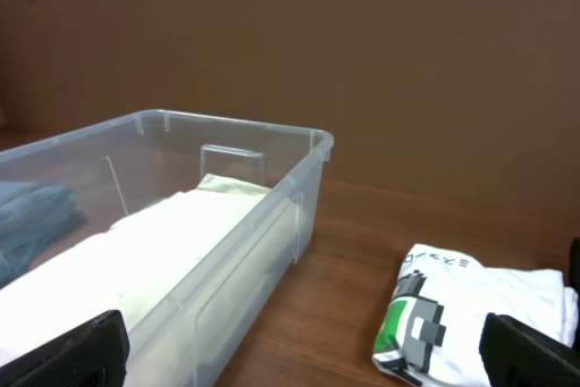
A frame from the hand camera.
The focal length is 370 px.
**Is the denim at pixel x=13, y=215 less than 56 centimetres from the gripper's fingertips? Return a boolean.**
True

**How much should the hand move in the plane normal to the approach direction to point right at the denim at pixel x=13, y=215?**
Left by 29.3 centimetres, down by 9.3 centimetres

